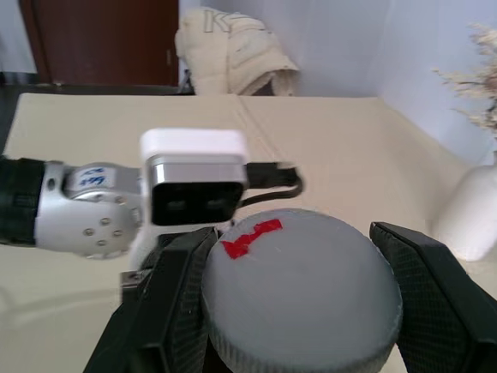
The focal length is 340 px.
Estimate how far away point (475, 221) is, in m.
0.423
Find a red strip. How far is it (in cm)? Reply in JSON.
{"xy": [236, 249], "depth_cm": 8.8}
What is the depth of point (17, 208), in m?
0.188
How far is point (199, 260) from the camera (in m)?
0.083
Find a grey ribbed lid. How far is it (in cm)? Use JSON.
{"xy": [303, 310], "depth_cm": 7.5}
